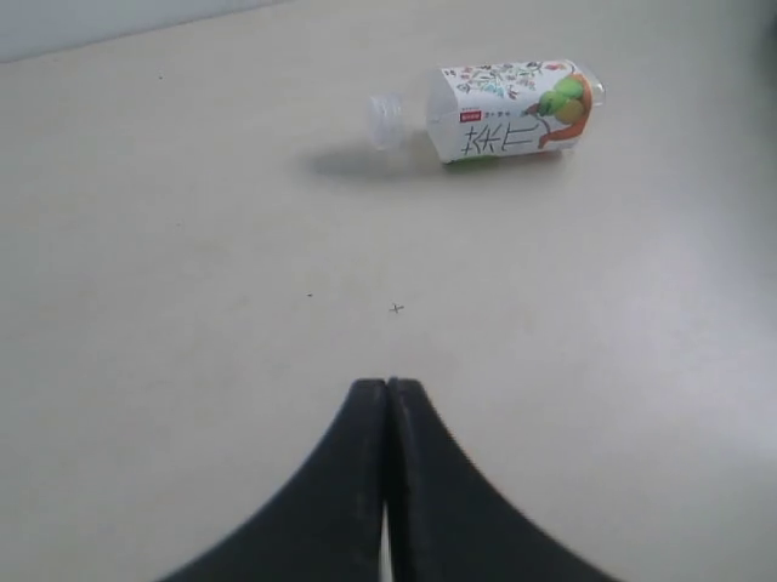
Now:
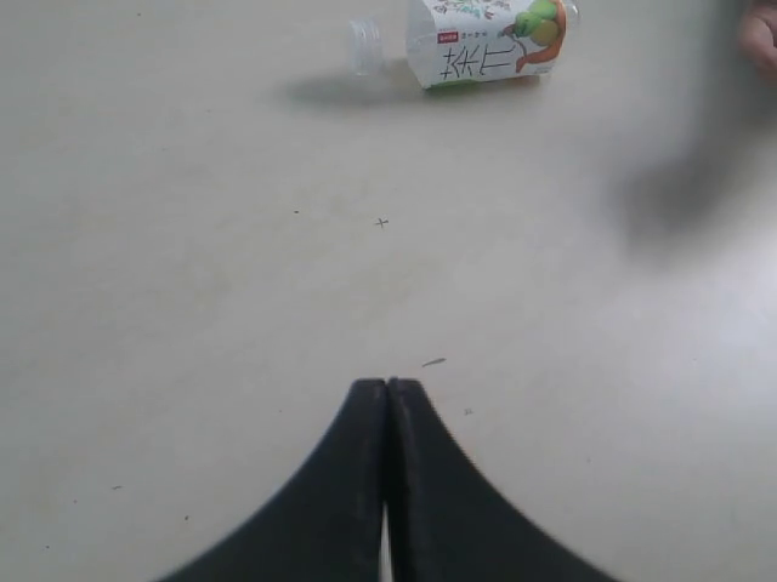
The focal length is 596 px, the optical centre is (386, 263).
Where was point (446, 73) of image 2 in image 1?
[467, 149]
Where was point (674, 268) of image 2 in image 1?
[705, 369]
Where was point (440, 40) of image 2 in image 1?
[462, 119]
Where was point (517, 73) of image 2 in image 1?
[540, 149]
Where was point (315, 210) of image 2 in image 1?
[327, 294]
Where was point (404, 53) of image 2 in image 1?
[425, 125]
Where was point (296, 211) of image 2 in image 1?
[309, 295]
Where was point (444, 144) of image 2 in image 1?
[464, 224]
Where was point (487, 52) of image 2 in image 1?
[510, 130]
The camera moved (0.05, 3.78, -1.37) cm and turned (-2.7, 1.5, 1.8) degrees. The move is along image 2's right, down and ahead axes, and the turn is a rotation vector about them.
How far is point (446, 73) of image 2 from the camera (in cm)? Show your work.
Match in image 1: (467, 149)
Lens distortion: small
Without the rotation = (467, 149) rotated by (2.7, -1.5, -1.8) degrees = (448, 118)
Parallax in y = 118 − 73 = 45 px
Pixels from centre = 118 − 263 = -145 px
Depth = (focal length × move down − pixels from centre × move ahead) / parallax = (596 × 3.78 − (-145) × (-1.37)) / 45 = (2252.88 − 198.65) / 45 = 2054.23 / 45 = 45.6 cm
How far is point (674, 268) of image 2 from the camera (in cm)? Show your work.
Match in image 1: (705, 369)
Lens distortion: small
Without the rotation = (705, 369) rotated by (2.7, -1.5, -1.8) degrees = (686, 329)
Parallax in y = 329 − 268 = 61 px
Pixels from centre = 329 − 263 = 66 px
Depth = (focal length × move down − pixels from centre × move ahead) / parallax = (596 × 3.78 − 66 × (-1.37)) / 61 = (2252.88 − (-90.42)) / 61 = 2343.3 / 61 = 38.4 cm
